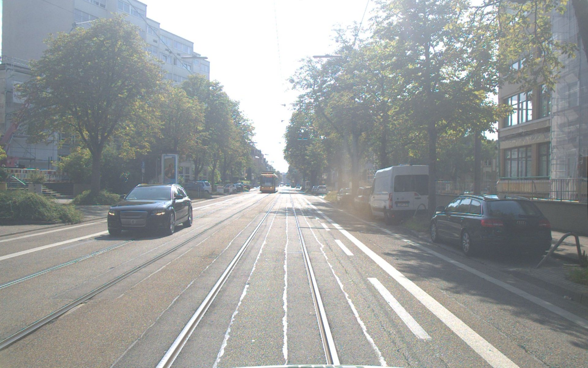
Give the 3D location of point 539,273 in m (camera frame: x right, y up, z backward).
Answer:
(4.35, -1.60, -8.96)

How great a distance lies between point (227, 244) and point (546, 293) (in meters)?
7.20

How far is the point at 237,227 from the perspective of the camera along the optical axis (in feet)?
56.1

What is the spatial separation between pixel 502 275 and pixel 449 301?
10.1 feet

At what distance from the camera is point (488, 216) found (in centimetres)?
1108

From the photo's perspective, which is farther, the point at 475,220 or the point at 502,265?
the point at 475,220

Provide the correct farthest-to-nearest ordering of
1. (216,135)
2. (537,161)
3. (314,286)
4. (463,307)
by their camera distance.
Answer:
1. (216,135)
2. (537,161)
3. (314,286)
4. (463,307)

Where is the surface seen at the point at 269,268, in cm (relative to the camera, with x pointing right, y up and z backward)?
(-52, -151, -897)

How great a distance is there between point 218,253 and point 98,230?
7045 mm

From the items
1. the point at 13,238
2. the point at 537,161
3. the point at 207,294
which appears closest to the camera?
the point at 207,294

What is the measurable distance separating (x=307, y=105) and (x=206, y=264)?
105 ft

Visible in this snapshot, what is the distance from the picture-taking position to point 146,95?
2905cm

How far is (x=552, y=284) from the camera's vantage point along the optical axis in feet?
27.2

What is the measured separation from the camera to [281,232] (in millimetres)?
15593

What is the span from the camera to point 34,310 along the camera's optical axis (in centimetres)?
585

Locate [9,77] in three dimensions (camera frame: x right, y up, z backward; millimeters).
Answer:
(-27714, 9490, -47417)

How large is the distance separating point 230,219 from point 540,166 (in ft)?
86.4

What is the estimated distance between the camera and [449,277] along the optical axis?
28.2ft

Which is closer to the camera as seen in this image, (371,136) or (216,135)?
(371,136)

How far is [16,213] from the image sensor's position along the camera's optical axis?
56.3ft

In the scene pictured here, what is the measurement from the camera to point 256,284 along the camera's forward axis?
7.48 meters

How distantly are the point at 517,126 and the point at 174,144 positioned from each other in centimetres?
3140

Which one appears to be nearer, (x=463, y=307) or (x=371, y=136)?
(x=463, y=307)
